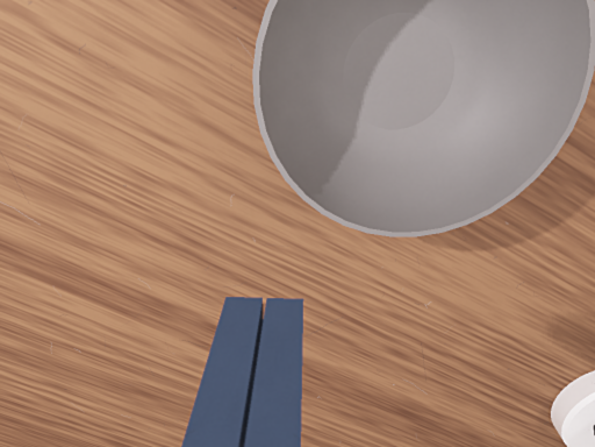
Operator: What's the depth of the bowl located at (418, 104) in this frame, in centimeters?
Robot: 25.3 centimeters.
Operator: depth of the surface at (19, 410)
Report lengths in centimeters.
Robot: 37.1 centimeters.
Operator: For this image, determine the depth of the surface at (37, 215). Report lengths in centimeters.
Robot: 28.9 centimeters.
Operator: The surface at (72, 36) nearer to the lens than the surface at (80, 215)? Write 1 for yes and 0 for no.
Robot: 1
Operator: Checking: how far is the surface at (528, 373) from my camera right now, in centimeters?
Robot: 35.3 centimeters.
Operator: between the surface at (299, 250) and the surface at (86, 4) which is further from camera
Robot: The surface at (299, 250).
